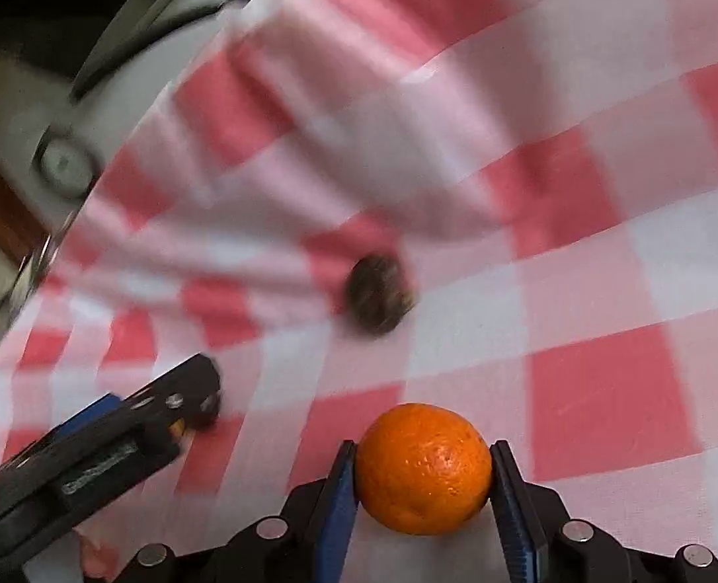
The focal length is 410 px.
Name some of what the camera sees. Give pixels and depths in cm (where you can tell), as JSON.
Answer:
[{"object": "round fitting", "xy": [65, 162]}, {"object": "red-and-white checked cloth", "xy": [652, 283], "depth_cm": 13.8}, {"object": "dark fruit", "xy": [378, 294], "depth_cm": 20.6}]

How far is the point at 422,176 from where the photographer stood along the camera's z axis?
185 millimetres

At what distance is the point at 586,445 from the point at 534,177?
0.409ft

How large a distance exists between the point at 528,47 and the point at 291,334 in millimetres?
215

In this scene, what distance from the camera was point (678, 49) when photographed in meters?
0.106

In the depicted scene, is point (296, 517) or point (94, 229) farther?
point (94, 229)

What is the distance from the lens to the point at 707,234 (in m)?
0.128

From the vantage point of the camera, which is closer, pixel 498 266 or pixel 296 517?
pixel 296 517

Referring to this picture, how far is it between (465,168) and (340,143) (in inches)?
2.32

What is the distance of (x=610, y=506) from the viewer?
92mm

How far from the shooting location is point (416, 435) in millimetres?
96

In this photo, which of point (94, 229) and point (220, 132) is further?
point (94, 229)

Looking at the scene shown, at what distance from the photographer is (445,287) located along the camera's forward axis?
21.5cm

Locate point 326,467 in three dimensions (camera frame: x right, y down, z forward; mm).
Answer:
(-16, 79, 173)

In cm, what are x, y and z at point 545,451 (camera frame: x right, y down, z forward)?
(6.3, 5.3, 11.9)

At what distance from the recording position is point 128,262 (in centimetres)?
28.2

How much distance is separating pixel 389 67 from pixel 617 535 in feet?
0.616

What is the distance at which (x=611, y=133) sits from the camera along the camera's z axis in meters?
0.145
